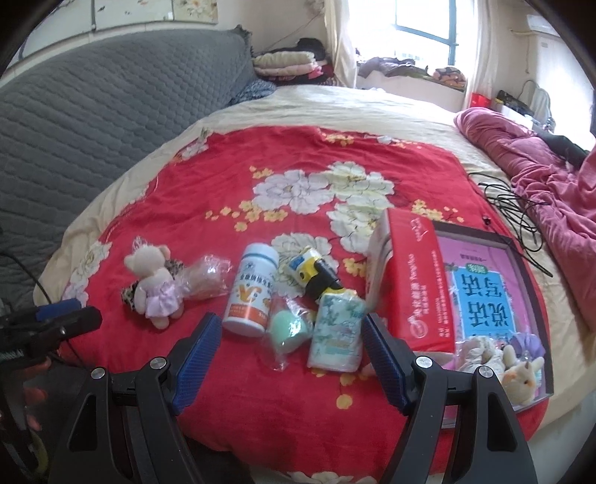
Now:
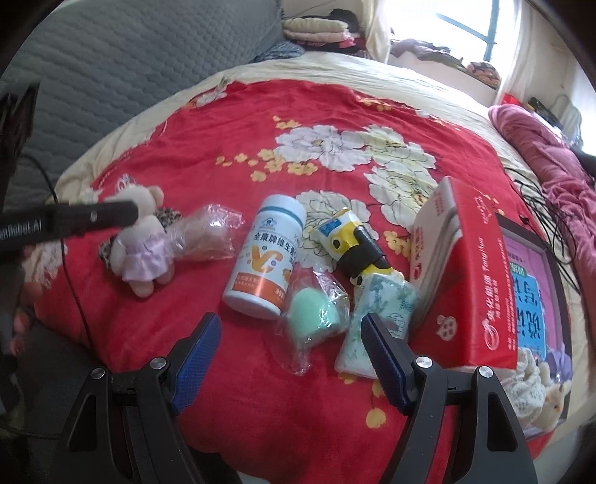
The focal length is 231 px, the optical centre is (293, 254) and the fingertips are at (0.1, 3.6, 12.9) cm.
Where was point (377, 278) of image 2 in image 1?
[328, 297]
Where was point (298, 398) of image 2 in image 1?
[283, 389]
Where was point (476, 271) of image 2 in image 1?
[403, 281]
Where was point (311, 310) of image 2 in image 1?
[285, 325]
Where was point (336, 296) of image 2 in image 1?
[300, 313]
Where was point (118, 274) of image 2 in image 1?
[141, 313]
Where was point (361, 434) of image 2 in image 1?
[334, 414]
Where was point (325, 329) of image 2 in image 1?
[294, 337]
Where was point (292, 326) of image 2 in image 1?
[272, 338]
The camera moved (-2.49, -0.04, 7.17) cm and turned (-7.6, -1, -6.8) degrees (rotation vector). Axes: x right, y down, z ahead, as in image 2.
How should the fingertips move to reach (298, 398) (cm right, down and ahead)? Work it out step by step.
In image 1: (283, 389)
Lens distortion: large, but it mostly cancels out here
With the camera's turn undone = (283, 389) rotated by (7.6, 1, 6.8) degrees = (274, 349)
Shift in y = 349 - 398 = -49 px
Pixels from centre = 349 - 254 = 95 px
Depth = (focal length * move down - pixels from centre * move ahead) / shift = (231 * (-0.04) - 95 * 7.17) / (-49) = (-9.24 - 681.15) / (-49) = -690.39 / (-49) = 14.1 cm
Right of the camera: about 0.4 cm
Down from the camera: about 10.2 cm
From the fingertips = (right, down, depth) - fingertips = (0.4, 10.2, 14.1) - (0.1, 3.6, 12.9) = (0.3, 6.6, 1.2) cm
Would closing now pinch that exact spot? no
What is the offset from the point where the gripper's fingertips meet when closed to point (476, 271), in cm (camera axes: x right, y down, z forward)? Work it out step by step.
In image 1: (403, 281)
Lens distortion: too large to triangulate
Depth: about 12.3 cm
Right of the camera: about 12.8 cm
Down from the camera: about 1.1 cm
From the fingertips = (right, down, depth) - fingertips = (12.8, 1.1, 12.3) - (0.1, 3.6, 12.9) = (12.7, -2.5, -0.6) cm
Would closing now pinch that exact spot? no
